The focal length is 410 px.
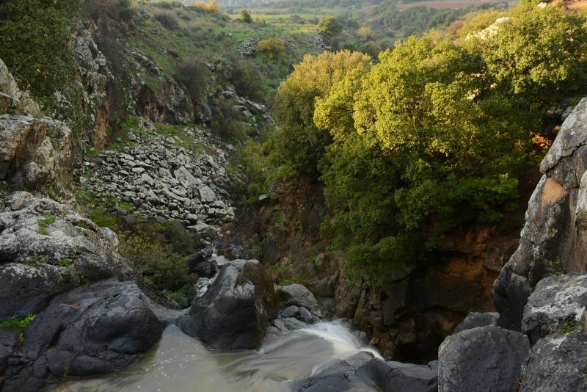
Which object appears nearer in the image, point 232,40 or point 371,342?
point 371,342

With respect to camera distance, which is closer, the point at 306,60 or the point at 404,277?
the point at 404,277

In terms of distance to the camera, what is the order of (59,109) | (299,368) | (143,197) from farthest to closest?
(143,197)
(59,109)
(299,368)

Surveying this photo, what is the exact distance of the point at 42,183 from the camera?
14148mm

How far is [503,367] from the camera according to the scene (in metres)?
6.89

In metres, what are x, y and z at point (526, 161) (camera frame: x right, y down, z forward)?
(8.96, -1.31, 15.84)

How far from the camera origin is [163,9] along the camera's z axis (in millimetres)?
65125

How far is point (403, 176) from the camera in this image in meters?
15.7

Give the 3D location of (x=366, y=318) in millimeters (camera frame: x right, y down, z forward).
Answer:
(3290, 5538, 18562)

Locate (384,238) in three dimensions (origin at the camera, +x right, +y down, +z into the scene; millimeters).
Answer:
(3544, 1679, 16109)

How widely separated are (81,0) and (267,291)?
2100 cm

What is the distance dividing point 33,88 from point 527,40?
21.0 m

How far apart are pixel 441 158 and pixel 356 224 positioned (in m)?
4.24

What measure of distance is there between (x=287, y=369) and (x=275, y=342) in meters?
1.59

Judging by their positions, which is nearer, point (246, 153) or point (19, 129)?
point (19, 129)

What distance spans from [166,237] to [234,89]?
29.8 meters

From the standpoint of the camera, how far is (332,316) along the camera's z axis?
20.6 metres

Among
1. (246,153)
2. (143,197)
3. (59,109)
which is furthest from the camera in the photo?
(246,153)

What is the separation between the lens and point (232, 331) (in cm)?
1152

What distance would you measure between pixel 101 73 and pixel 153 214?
1394 cm

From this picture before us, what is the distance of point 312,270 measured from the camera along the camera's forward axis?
24297 mm

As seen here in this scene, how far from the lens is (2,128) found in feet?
42.3

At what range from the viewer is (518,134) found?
15023 mm
